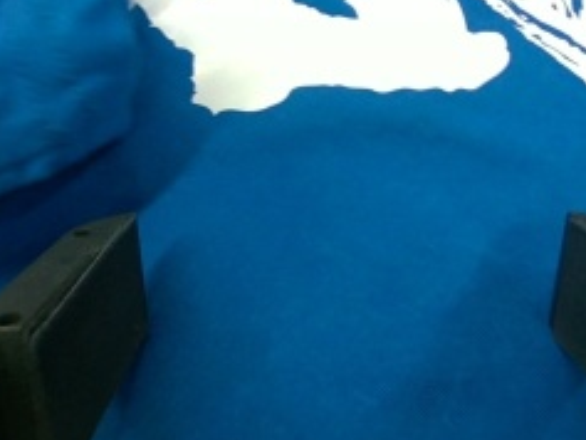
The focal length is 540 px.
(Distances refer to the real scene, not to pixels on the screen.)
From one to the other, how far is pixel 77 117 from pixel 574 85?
105 millimetres

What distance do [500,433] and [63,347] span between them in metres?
0.066

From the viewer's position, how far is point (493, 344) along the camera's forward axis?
0.295ft

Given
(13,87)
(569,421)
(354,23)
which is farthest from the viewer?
(354,23)

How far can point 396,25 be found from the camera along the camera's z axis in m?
0.127

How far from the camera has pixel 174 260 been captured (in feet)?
0.321

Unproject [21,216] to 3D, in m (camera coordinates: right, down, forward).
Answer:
(-0.050, -0.001, 0.099)

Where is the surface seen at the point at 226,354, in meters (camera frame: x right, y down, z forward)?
(-0.011, 0.022, 0.091)

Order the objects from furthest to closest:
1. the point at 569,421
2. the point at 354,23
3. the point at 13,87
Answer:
the point at 354,23, the point at 13,87, the point at 569,421

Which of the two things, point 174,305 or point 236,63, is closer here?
point 174,305

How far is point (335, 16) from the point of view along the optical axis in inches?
5.07

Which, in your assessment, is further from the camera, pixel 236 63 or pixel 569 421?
pixel 236 63

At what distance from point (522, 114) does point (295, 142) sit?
0.160 ft

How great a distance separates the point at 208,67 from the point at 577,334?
0.294ft

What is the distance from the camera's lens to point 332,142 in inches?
4.24

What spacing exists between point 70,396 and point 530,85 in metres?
0.107

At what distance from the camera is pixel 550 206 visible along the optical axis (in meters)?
0.100

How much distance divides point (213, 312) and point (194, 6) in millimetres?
79

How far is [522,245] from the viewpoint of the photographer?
0.319 ft

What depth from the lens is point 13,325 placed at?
6.3cm

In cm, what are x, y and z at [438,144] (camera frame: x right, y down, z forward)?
(2.9, -1.5, 10.7)

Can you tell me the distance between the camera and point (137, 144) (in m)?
0.108

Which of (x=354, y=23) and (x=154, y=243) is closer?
(x=154, y=243)
